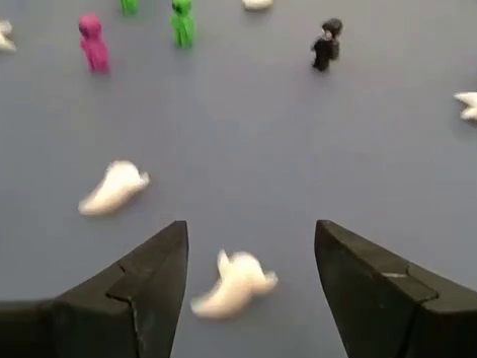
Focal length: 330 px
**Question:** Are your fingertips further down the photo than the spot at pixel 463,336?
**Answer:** No.

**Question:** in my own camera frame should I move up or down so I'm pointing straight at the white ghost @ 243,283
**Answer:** Should be down.

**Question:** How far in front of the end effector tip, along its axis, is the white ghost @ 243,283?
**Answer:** 12mm forward.

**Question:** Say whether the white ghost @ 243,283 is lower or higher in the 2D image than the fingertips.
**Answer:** In the 2D image, the white ghost @ 243,283 appears lower than the fingertips.

